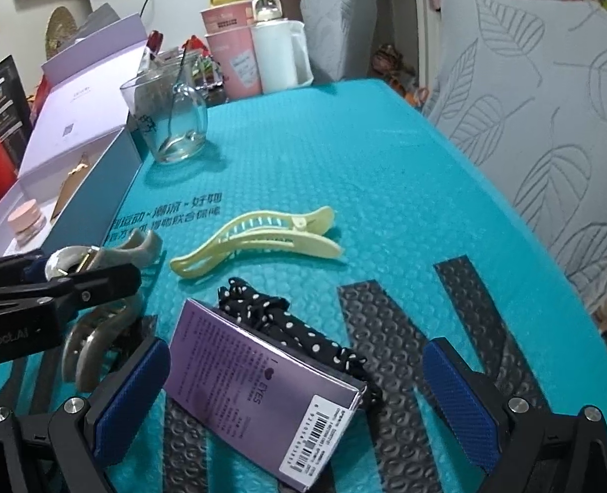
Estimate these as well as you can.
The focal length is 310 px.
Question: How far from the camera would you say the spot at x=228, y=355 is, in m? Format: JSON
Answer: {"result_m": 0.118}

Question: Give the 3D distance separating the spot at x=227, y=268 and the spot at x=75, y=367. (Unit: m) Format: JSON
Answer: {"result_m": 0.116}

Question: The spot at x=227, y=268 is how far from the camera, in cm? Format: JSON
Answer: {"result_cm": 19.7}

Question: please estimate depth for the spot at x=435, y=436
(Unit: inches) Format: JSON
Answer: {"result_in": 4.2}

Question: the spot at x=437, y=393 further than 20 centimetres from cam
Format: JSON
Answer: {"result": false}

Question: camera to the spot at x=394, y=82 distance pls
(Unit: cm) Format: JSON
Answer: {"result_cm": 182.5}

